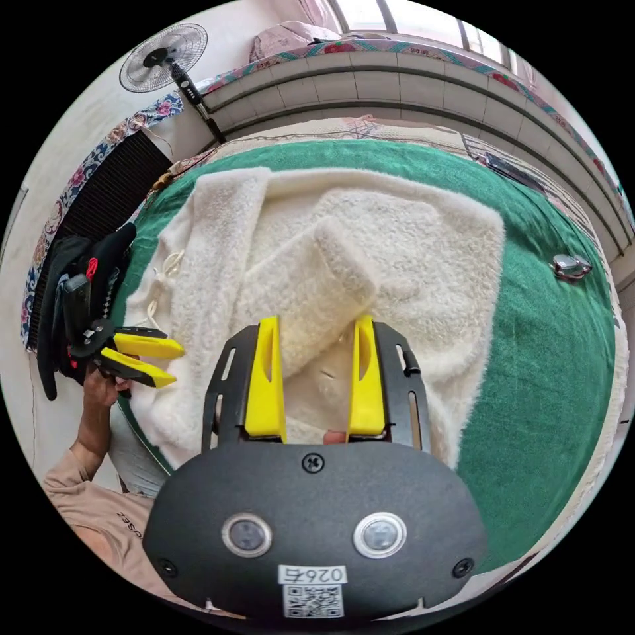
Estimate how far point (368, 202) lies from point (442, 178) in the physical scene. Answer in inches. Roughly 5.8 in in a straight line.
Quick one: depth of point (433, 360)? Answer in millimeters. 135 mm, roughly.
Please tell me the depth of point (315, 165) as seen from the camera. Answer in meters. Maybe 0.269 m.
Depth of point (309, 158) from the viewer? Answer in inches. About 11.0 in from the camera.
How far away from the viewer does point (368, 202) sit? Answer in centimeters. The camera is 19.7 cm from point (368, 202).
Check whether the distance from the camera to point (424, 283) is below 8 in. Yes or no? Yes
